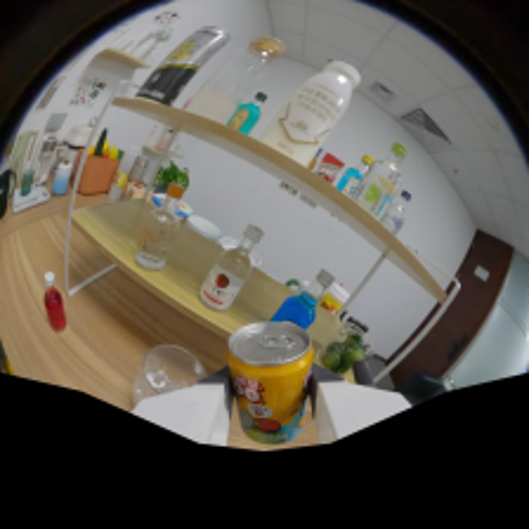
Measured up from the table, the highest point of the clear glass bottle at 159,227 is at 25.0 cm.
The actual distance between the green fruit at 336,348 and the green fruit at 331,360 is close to 1.6 cm.
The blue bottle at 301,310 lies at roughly 21.0 cm from the camera.
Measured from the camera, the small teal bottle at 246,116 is 24.0 cm away.
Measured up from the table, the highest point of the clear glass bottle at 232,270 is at 25.3 cm.
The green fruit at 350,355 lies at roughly 21.3 cm from the camera.
